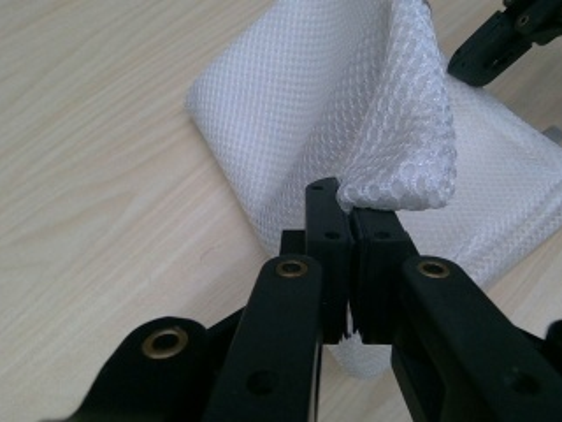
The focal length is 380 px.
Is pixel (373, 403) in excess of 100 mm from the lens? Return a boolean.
true
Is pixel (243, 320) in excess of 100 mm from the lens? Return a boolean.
false
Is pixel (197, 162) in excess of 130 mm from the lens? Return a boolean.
true
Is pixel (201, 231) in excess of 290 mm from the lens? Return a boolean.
false
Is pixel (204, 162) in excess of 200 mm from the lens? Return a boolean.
true
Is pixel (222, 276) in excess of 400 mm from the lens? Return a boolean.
false
